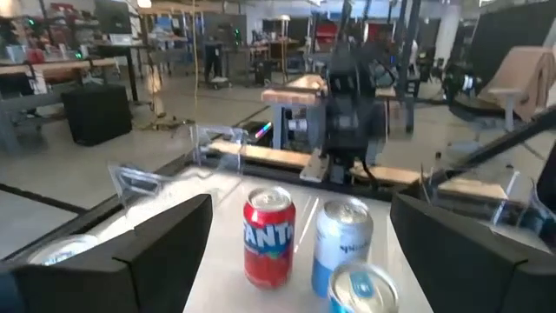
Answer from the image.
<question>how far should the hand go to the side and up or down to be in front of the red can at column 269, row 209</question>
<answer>23 millimetres left, 113 millimetres down.</answer>
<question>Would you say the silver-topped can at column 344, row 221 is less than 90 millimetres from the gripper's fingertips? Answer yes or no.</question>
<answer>No.</answer>
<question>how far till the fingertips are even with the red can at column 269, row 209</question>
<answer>About 195 millimetres.</answer>
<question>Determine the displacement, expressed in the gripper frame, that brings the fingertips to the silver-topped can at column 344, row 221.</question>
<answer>60 millimetres right, 115 millimetres down, 172 millimetres forward.</answer>
